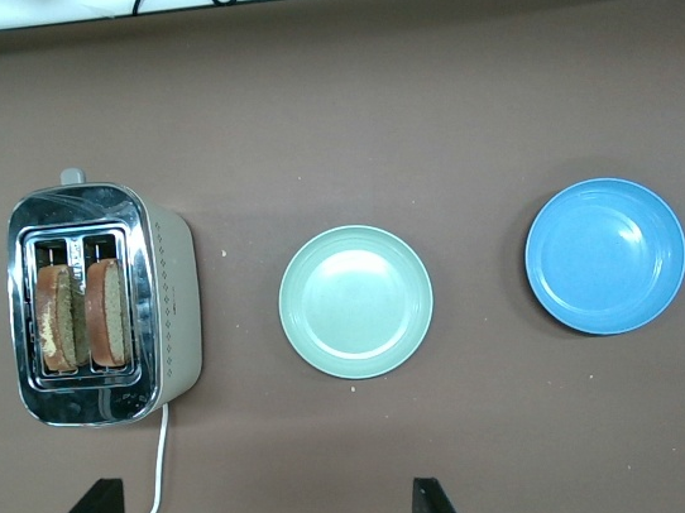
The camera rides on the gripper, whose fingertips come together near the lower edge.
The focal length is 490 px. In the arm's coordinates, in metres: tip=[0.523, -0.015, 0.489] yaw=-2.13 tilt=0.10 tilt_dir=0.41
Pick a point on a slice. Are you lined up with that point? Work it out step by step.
Slice: pixel (108, 322)
Going straight down, the gripper lands at: (324, 338)
Error right in the image ≈ -0.194 m
Error up in the image ≈ 0.039 m
Image right, in the arm's axes = (cos(yaw), sin(yaw)) = (cos(-2.13), sin(-2.13)) = (-0.531, -0.848)
Image up, in the arm's axes = (-sin(yaw), cos(yaw)) = (0.848, -0.531)
Move = error right · image right + error up · image up = -0.194 · (-0.531, -0.848) + 0.039 · (0.848, -0.531) = (0.136, 0.144) m
New position = tip + move = (0.523, -0.015) + (0.136, 0.144) = (0.659, 0.129) m
Distance to move = √(0.136² + 0.144²) = 0.198 m
Lined up (within 0.02 m)? 0.198 ≥ 0.02, so no
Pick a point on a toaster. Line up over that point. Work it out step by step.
Toaster: pixel (76, 223)
Going straight down, the gripper lands at: (324, 338)
Error right in the image ≈ -0.241 m
Error up in the image ≈ 0.138 m
Image right, in the arm's axes = (cos(yaw), sin(yaw)) = (cos(-2.13), sin(-2.13)) = (-0.531, -0.848)
Image up, in the arm's axes = (-sin(yaw), cos(yaw)) = (0.848, -0.531)
Move = error right · image right + error up · image up = -0.241 · (-0.531, -0.848) + 0.138 · (0.848, -0.531) = (0.245, 0.131) m
New position = tip + move = (0.523, -0.015) + (0.245, 0.131) = (0.768, 0.116) m
Distance to move = √(0.245² + 0.131²) = 0.278 m
Lined up before the move (within 0.02 m)? 0.278 ≥ 0.02, so no
